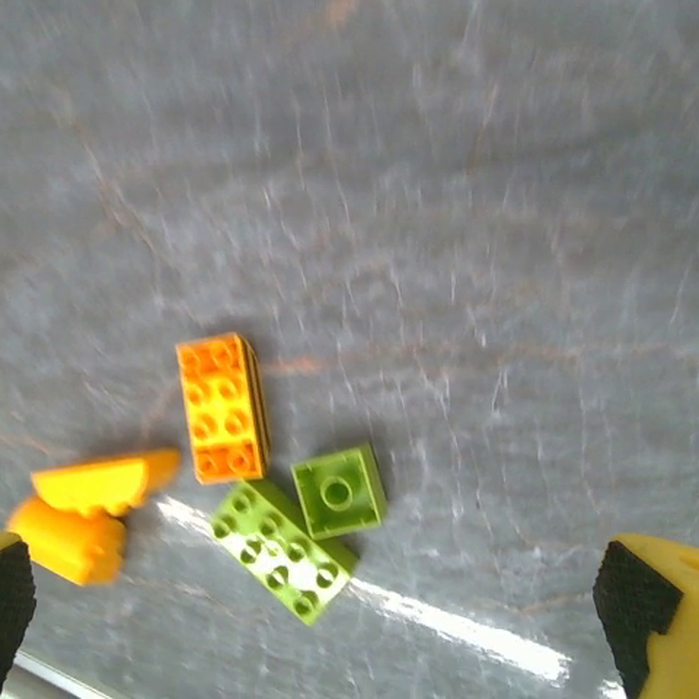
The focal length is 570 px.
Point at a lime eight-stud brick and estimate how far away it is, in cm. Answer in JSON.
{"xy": [258, 524], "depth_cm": 24.9}
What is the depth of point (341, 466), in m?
0.242
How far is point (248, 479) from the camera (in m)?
0.257
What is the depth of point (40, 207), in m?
0.314
